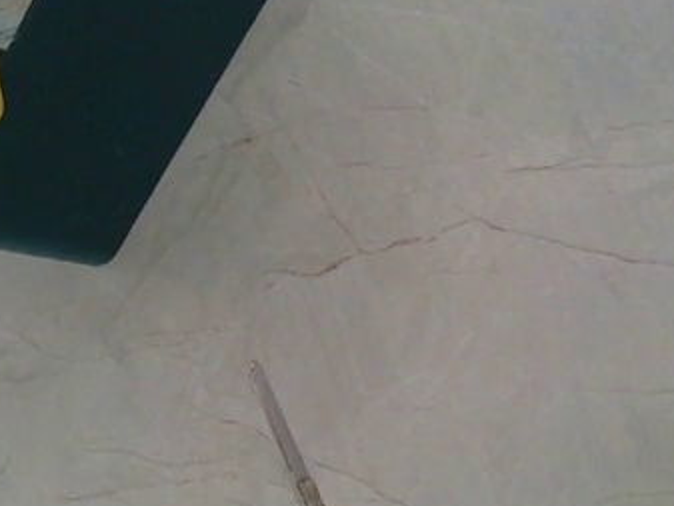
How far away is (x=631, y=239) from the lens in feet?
0.659

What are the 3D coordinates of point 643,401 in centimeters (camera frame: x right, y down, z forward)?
(7.7, 3.7, 19.3)

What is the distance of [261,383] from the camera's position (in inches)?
9.52

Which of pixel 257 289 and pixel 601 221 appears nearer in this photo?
pixel 601 221

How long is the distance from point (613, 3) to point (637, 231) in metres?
0.061

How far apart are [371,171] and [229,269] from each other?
0.058 meters

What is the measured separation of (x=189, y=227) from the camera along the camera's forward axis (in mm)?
269

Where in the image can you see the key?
(295, 465)

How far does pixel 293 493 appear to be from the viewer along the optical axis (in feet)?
0.772

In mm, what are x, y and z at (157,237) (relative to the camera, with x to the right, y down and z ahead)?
(-62, -5, 275)

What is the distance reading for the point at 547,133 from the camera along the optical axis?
21.5 cm

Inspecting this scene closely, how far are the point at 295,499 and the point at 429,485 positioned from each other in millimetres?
44

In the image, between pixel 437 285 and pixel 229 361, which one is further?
pixel 229 361

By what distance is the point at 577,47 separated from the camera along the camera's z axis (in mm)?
215

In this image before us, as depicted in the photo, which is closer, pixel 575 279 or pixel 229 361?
pixel 575 279

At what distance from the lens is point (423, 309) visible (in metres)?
0.225

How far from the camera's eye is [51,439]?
11.28 inches

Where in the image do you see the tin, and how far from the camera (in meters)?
(93,91), 0.233 meters

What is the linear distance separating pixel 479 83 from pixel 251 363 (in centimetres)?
10.9
